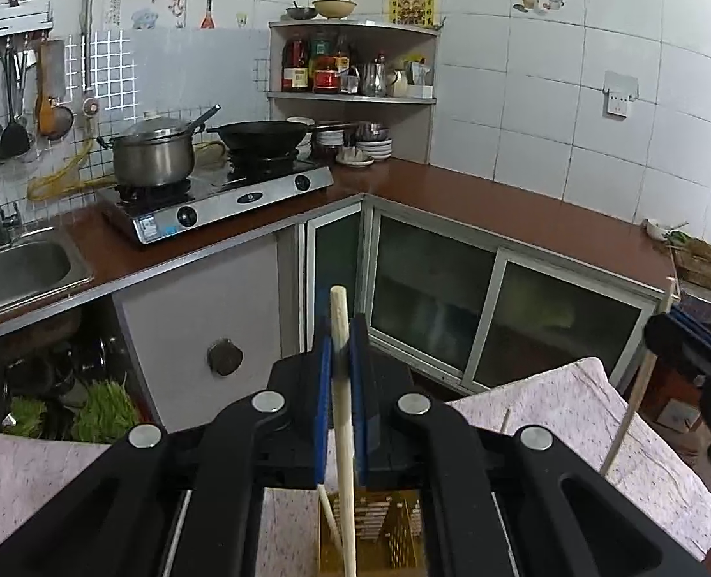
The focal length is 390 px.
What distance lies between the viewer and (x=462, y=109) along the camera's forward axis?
157.6cm

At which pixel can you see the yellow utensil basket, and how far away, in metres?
(379, 546), 0.360 metres

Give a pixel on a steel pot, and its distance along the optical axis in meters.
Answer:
[150,155], 0.889 meters

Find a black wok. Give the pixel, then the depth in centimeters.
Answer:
(264, 135), 116.3 centimeters

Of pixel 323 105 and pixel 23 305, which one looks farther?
pixel 323 105

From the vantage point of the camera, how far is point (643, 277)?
0.905 meters

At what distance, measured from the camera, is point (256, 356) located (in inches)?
53.83

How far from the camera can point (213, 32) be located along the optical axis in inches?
47.66

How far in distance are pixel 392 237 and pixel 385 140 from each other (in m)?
0.639

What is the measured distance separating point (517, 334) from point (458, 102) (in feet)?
3.391

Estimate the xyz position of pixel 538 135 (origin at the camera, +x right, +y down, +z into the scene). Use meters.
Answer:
(0.768, -0.607, 1.415)

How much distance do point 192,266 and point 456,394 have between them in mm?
1070

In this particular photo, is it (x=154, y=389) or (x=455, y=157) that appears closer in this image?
(x=154, y=389)

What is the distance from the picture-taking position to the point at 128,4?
89.9cm

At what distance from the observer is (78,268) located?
768 mm

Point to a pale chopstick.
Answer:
(343, 437)

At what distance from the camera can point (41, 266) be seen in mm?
775

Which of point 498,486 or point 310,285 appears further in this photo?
point 310,285

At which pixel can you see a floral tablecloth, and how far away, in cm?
[581, 416], 52.7 cm

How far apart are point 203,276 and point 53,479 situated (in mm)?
749

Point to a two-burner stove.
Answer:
(217,199)

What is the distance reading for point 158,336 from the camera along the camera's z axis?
3.177 feet

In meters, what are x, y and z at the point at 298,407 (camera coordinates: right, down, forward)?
(-0.012, 0.026, 0.084)
